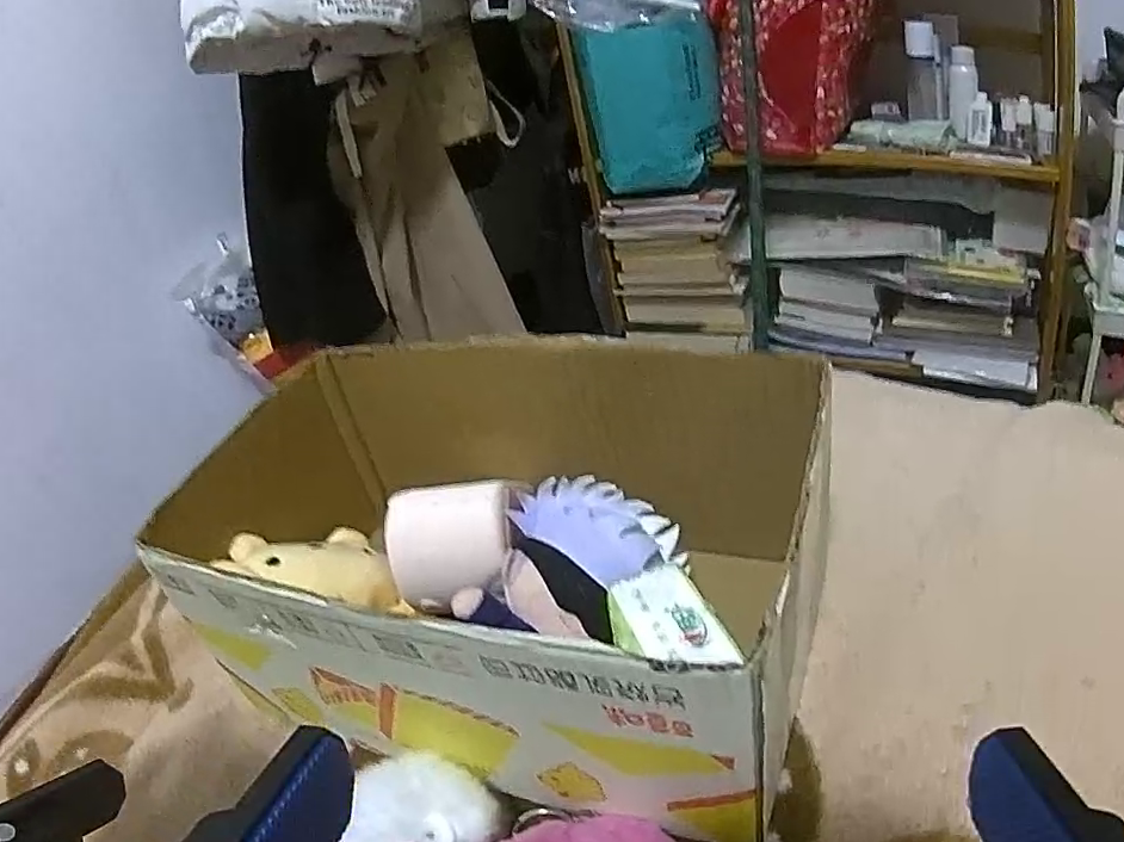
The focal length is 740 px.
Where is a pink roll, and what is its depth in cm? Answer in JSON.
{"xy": [445, 531], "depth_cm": 28.4}
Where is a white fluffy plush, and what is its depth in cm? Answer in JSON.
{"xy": [421, 823], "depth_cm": 22.7}
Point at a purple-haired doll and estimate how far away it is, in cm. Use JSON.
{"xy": [575, 544], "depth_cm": 28.4}
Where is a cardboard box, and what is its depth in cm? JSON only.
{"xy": [547, 698], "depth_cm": 19.7}
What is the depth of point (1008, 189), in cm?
88.5
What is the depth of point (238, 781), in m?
0.28
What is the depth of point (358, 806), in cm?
22.7
